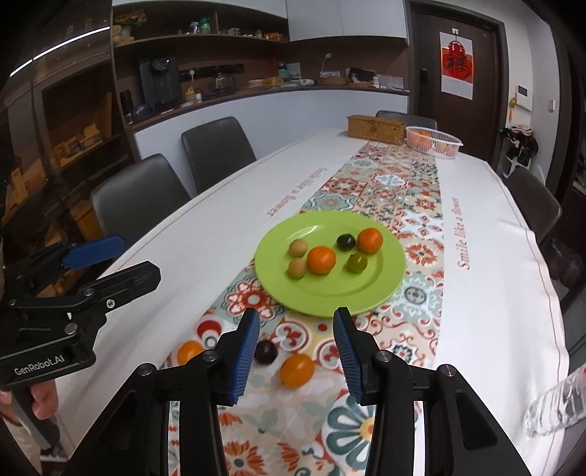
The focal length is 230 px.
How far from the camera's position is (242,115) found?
45.76 inches

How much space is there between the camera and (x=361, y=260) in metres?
0.296

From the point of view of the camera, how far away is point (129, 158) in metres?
0.799

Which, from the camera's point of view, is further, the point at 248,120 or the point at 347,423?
the point at 248,120

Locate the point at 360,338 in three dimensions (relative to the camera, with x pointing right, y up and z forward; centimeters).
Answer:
(2.8, -3.7, 9.0)

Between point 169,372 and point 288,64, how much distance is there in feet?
8.502

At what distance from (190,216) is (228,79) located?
57.29 inches

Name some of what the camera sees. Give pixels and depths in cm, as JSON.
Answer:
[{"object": "green plate", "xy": [366, 293], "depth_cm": 27.1}, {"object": "long table", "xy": [205, 234], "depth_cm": 42.3}, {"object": "wicker box", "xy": [375, 126], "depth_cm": 82.4}]

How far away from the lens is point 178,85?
100.4cm

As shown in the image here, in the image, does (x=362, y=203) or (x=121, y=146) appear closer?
(x=362, y=203)

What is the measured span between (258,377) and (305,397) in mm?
55

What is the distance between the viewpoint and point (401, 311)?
260 millimetres

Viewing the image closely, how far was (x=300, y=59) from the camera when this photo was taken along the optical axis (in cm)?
164.5

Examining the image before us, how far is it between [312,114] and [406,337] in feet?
6.776

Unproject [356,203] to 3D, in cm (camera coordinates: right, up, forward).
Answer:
(12.8, 10.3, 46.1)

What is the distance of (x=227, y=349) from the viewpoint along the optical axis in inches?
3.26

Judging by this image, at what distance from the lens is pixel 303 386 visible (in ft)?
0.670
